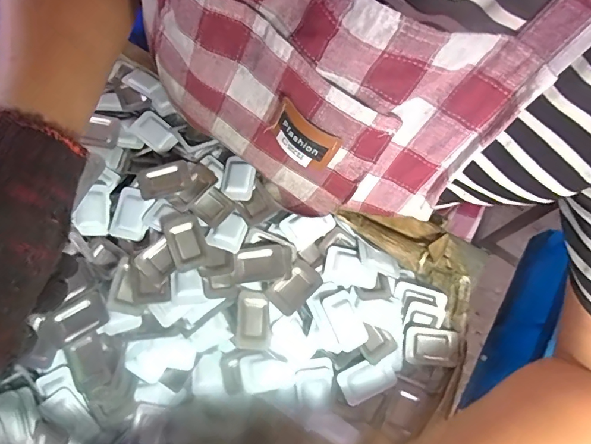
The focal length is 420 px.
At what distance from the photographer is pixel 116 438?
30.5 cm

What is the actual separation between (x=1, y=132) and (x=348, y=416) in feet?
0.945

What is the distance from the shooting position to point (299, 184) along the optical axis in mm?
296

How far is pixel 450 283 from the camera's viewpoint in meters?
0.335

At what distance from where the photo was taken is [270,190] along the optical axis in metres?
0.329

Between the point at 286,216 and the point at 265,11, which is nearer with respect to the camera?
the point at 265,11

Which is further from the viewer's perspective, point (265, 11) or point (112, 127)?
point (112, 127)

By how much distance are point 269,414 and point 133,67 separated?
0.325m

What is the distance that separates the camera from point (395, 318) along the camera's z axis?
1.063 ft

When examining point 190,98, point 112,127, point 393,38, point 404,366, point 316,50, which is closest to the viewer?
point 393,38

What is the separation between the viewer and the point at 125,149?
36.5 cm

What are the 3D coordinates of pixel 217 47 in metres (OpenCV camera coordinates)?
(-0.044, -0.100, 0.243)

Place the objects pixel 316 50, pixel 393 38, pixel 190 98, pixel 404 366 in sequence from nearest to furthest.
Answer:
pixel 393 38 < pixel 316 50 < pixel 190 98 < pixel 404 366

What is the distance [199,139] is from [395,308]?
0.215 metres

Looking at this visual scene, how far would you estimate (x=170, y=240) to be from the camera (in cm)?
31.4

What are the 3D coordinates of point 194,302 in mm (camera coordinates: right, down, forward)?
(-72, 57, 303)

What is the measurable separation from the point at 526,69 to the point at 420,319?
0.645 feet

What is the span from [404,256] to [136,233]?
20.4 cm

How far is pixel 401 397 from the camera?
1.036 ft

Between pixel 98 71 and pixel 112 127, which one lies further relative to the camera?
pixel 112 127

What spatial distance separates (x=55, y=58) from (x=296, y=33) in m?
0.169

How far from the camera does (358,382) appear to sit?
1.015ft

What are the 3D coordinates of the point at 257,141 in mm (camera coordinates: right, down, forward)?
(-25, -54, 282)
